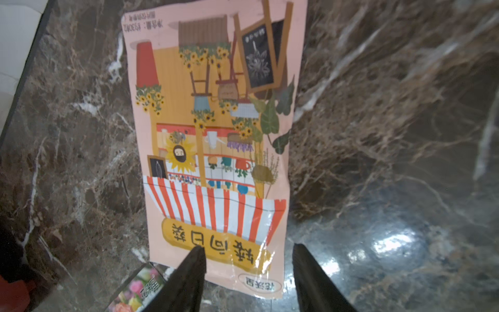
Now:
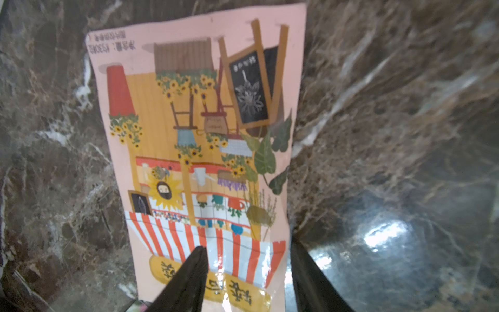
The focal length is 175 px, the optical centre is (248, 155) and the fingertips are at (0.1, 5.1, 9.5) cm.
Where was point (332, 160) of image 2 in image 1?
[329, 123]
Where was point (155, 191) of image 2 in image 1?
[171, 154]
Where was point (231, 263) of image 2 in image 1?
[236, 224]
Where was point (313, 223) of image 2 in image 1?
[311, 184]
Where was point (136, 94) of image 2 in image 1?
[160, 67]
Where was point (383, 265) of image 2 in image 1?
[376, 224]
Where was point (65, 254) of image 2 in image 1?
[86, 219]
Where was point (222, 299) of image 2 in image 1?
[226, 260]
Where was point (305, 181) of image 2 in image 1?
[305, 144]
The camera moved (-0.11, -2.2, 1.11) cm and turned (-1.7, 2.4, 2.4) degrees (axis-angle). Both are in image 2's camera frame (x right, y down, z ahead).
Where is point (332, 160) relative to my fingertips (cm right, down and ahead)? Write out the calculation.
Match in image 1: (329, 123)
Lens distortion: small
With the camera's turn undone = (329, 123) rotated by (1.7, -2.4, -2.4) degrees = (319, 115)
Shift in y = 115 - 160 = -45 px
Pixels from centre = 115 - 155 = -40 px
Depth = (focal length * move down - pixels from centre * move ahead) / shift = (175 * (-2.2) - (-40) * 1.11) / (-45) = (-385 - (-44.4)) / (-45) = -340.6 / (-45) = 7.6 cm
Right of the camera = (x - centre x) * depth / focal length = (332 - 248) * 7.6 / 175 = 3.6 cm
Down from the camera = (y - centre y) * depth / focal length = (160 - 155) * 7.6 / 175 = 0.2 cm
From the fingertips = (right, down, depth) - fingertips = (3.6, 0.2, 7.6) - (0.1, 5.1, 9.5) = (3.5, -4.9, -1.9) cm
Would closing now pinch that exact spot? no
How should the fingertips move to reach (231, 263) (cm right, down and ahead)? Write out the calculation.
Match in image 1: (236, 224)
Lens distortion: small
With the camera's turn undone = (236, 224) rotated by (1.7, -2.4, -2.4) degrees = (232, 219)
Shift in y = 219 - 263 = -44 px
Pixels from centre = 219 - 155 = 64 px
Depth = (focal length * move down - pixels from centre * move ahead) / shift = (175 * (-2.2) - 64 * 1.11) / (-44) = (-385 - 71.04) / (-44) = -456.04 / (-44) = 10.4 cm
Right of the camera ~ -1.0 cm
Down from the camera ~ 6.0 cm
From the fingertips = (right, down, depth) - fingertips = (-1.0, 6.0, 10.4) - (0.1, 5.1, 9.5) = (-1.1, 0.9, 0.9) cm
Would closing now pinch that exact spot? maybe
